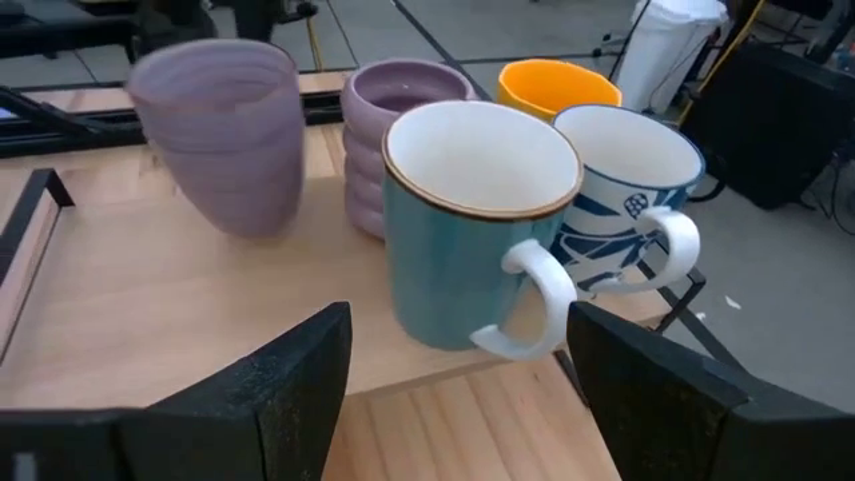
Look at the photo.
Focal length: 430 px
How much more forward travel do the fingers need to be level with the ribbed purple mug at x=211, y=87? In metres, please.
0.186 m
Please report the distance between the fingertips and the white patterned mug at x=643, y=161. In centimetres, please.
21.1 cm
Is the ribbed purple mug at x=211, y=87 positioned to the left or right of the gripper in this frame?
left
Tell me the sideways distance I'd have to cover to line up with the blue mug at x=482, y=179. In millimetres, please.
right 16 mm
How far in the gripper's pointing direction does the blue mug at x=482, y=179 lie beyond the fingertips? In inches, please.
3.8 in
